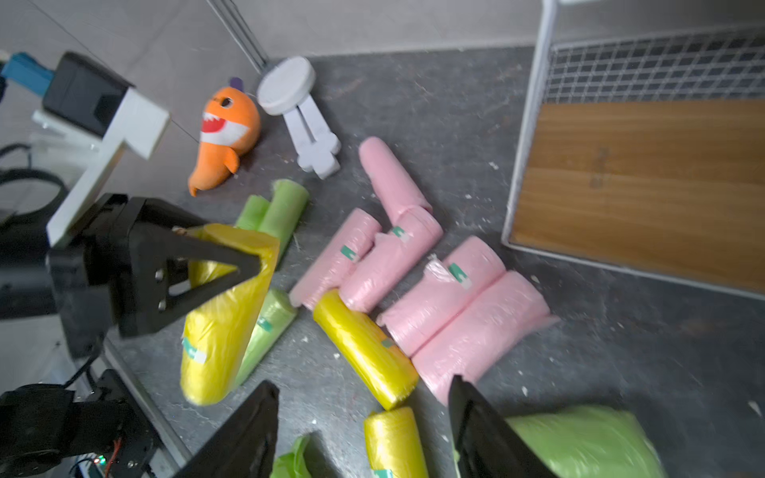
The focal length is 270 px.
Told to pick the object farther right in the photo, which should the robot choose: the pink roll seen at <405, 244> or the green roll seen at <277, 312>?
=> the pink roll
If a reach ended at the green roll seen at <277, 312> instead of the pink roll seen at <405, 244>, which way must the arm go to fix it, right or left?
=> right
